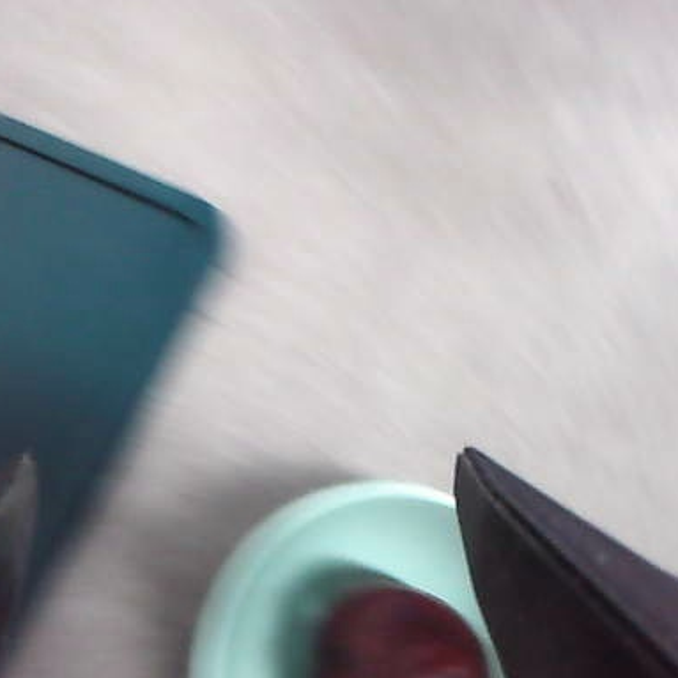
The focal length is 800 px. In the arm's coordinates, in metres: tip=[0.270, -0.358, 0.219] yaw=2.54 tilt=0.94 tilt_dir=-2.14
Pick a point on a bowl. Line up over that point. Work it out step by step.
Bowl: pixel (254, 602)
Spot straight below the gripper: (283, 661)
Error right in the image ≈ -0.009 m
Error up in the image ≈ 0.016 m
Image right, in the arm's axes = (cos(yaw), sin(yaw)) = (cos(2.54), sin(2.54)) = (-0.824, 0.566)
Image up, in the arm's axes = (-sin(yaw), cos(yaw)) = (-0.566, -0.824)
Move = error right × image right + error up × image up = -0.009 × (-0.824, 0.566) + 0.016 × (-0.566, -0.824) = (-0.002, -0.018) m
Target = tip + move = (0.270, -0.358) + (-0.002, -0.018) = (0.268, -0.376) m
Distance to move = √((-0.002)² + (-0.018)²) = 0.018 m
Lined up before moving (within 0.02 m)? 0.018 < 0.02, so yes
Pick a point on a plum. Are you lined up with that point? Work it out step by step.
Plum: pixel (399, 650)
Spot straight below the gripper: (283, 661)
Error right in the image ≈ 0.036 m
Error up in the image ≈ -0.002 m
Image right, in the arm's axes = (cos(yaw), sin(yaw)) = (cos(2.54), sin(2.54)) = (-0.824, 0.566)
Image up, in the arm's axes = (-sin(yaw), cos(yaw)) = (-0.566, -0.824)
Move = error right × image right + error up × image up = 0.036 × (-0.824, 0.566) + (-0.002) × (-0.566, -0.824) = (-0.029, 0.022) m
Target = tip + move = (0.270, -0.358) + (-0.029, 0.022) = (0.241, -0.336) m
Distance to move = √((-0.029)² + 0.022²) = 0.036 m
Lined up (within 0.02 m)? 0.036 ≥ 0.02, so no
